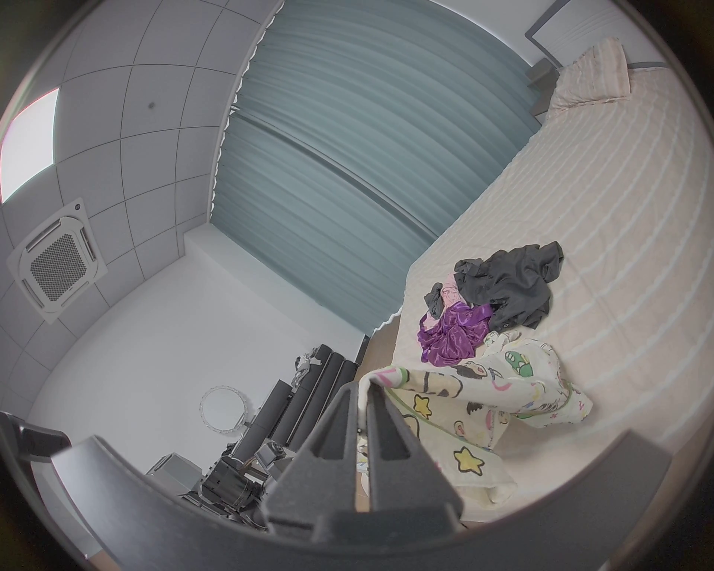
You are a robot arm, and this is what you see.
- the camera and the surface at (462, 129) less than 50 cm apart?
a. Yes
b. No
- b
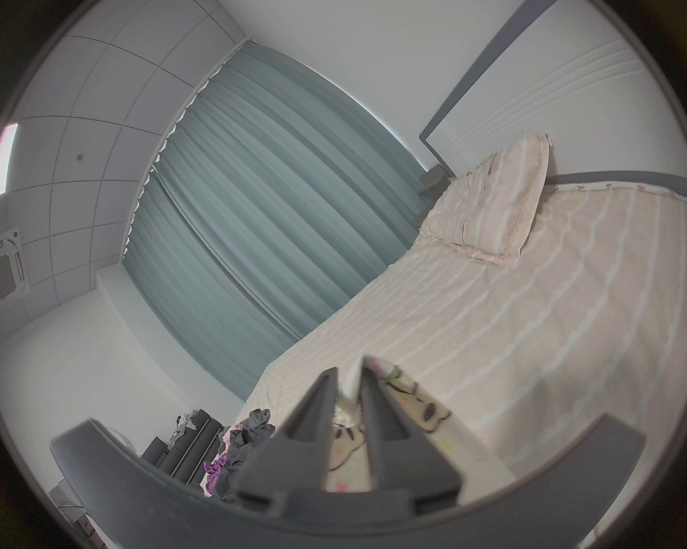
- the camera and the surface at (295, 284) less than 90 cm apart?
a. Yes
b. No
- b
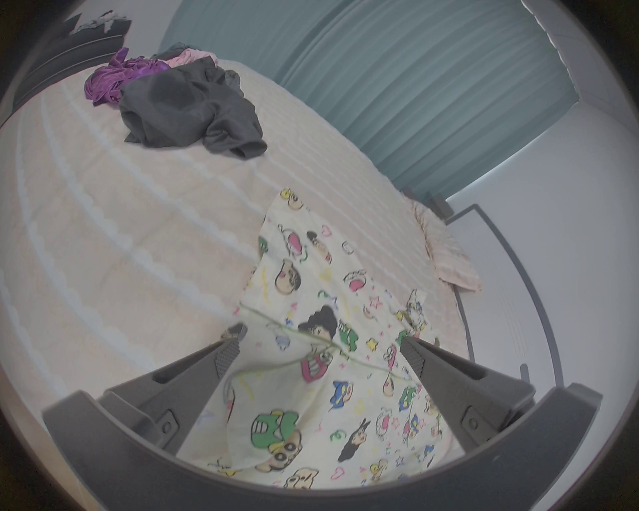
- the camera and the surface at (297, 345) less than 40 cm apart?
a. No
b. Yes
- b
